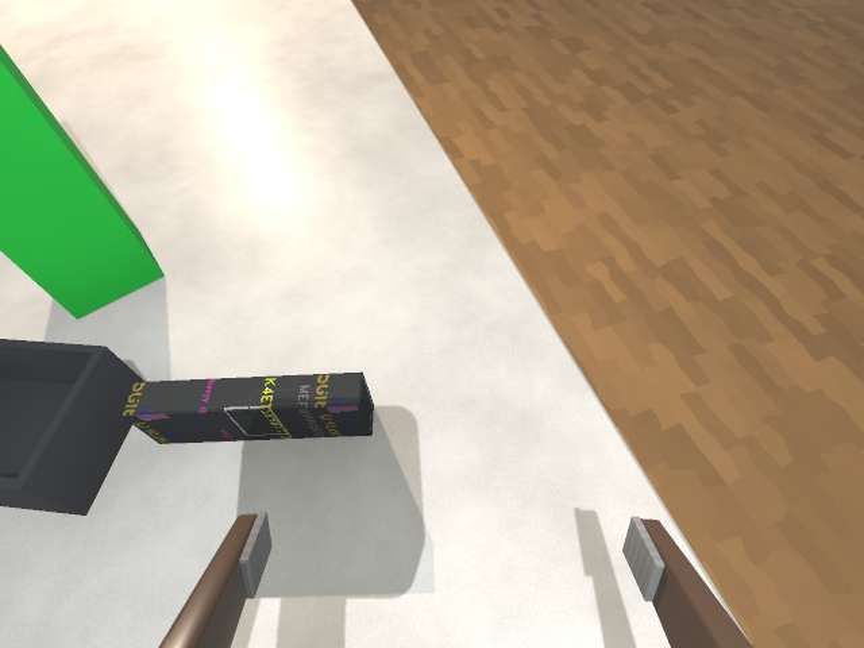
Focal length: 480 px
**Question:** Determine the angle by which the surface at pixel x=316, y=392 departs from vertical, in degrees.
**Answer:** about 90 degrees

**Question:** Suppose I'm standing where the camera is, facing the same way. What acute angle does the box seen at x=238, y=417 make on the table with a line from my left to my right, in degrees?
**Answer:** about 1 degree

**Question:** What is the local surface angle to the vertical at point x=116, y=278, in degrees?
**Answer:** about 0 degrees

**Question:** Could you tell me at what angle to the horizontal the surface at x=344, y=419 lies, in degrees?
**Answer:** about 90 degrees

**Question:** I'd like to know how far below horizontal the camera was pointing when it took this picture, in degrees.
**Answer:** about 54 degrees

